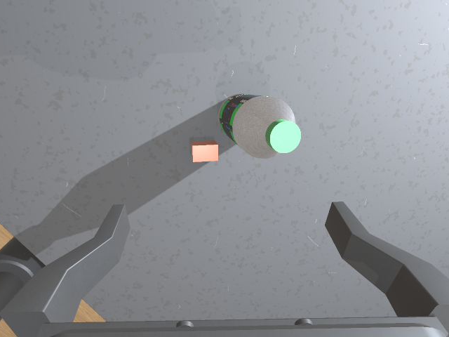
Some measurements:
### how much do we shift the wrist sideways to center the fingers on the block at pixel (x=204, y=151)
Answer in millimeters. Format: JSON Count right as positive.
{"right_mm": -14}

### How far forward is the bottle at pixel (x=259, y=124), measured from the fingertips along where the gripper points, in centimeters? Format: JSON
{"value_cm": 15.1}

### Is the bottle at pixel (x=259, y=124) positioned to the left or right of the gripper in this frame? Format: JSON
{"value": "right"}

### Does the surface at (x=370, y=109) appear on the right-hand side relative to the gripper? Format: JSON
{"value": true}

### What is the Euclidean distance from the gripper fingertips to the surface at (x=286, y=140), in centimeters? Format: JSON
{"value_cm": 14.1}

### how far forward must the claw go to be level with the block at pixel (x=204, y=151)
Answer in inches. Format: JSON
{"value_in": 9.7}

